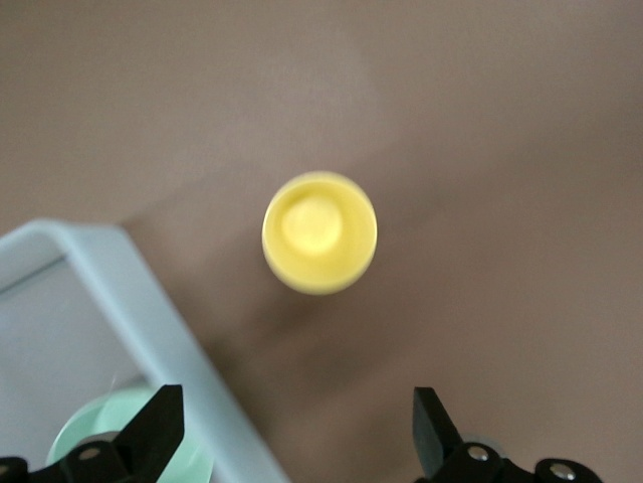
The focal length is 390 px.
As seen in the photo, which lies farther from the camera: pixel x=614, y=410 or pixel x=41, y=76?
pixel x=614, y=410
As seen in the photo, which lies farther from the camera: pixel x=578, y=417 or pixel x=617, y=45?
pixel x=578, y=417
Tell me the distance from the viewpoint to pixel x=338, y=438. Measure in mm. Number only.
367
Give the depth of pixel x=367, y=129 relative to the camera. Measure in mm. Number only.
325
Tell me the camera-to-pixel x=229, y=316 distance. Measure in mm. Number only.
338
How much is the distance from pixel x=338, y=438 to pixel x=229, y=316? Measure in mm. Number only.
157
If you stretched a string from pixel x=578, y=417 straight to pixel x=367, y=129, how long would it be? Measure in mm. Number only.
354
